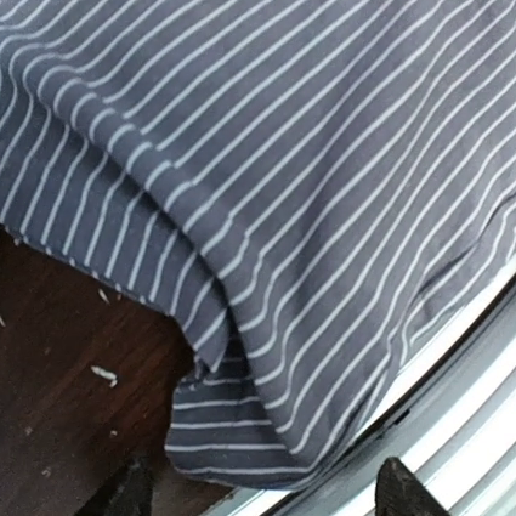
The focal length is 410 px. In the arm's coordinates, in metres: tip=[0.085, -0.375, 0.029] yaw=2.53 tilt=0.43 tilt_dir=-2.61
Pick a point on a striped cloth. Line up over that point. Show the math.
Striped cloth: at (299, 158)
Where the gripper would land: (258, 470)
Gap right in the image: about 0.014 m
Gap up in the image: about 0.082 m
Image right, in the arm's axes = (cos(yaw), sin(yaw)) = (cos(2.53), sin(2.53)) = (-0.819, 0.574)
Image up, in the arm's axes = (-sin(yaw), cos(yaw)) = (-0.574, -0.819)
Move = gap right * image right + gap up * image up = 0.014 * (-0.819, 0.574) + 0.082 * (-0.574, -0.819) = (-0.059, -0.059) m
Target = tip + move = (0.085, -0.375) + (-0.059, -0.059) = (0.026, -0.434) m
Length of the move = sqrt((-0.059)^2 + (-0.059)^2) = 0.083 m
Already lined up (within 0.02 m)? 0.083 >= 0.02, so no
